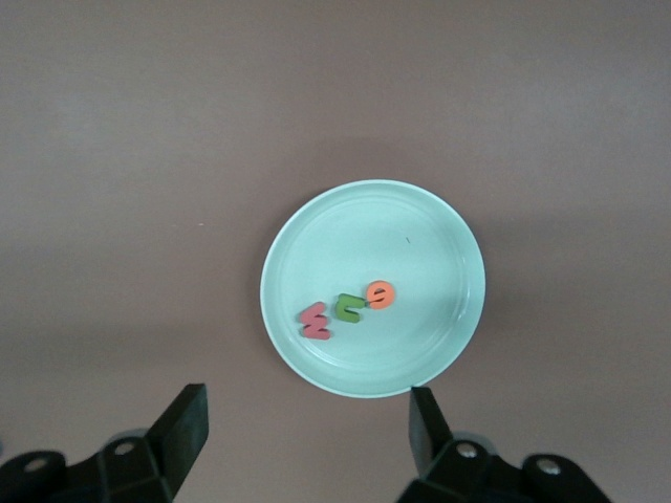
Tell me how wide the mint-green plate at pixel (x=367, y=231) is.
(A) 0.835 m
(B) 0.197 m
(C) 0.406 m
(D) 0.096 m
B
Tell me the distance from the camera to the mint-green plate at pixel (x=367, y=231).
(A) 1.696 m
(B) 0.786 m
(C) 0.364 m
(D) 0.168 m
C
